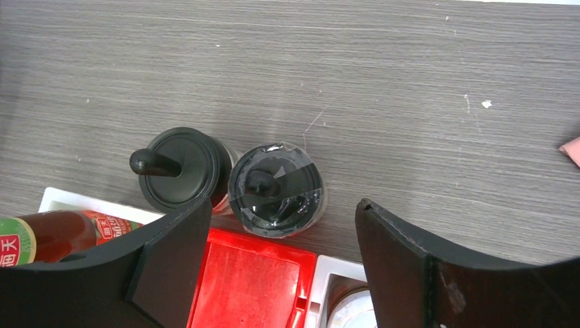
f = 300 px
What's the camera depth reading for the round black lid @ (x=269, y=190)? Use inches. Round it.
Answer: About 6 inches.
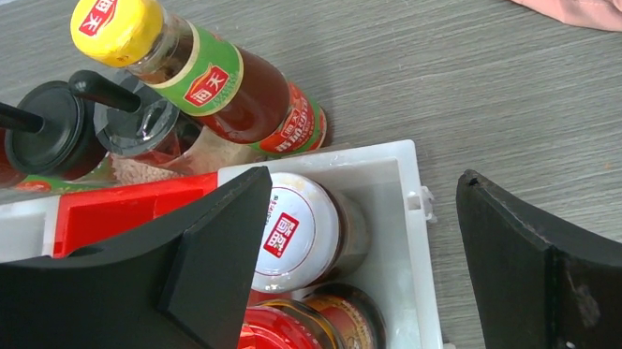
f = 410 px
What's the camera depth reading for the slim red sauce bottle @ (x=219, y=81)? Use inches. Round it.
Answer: About 8 inches.
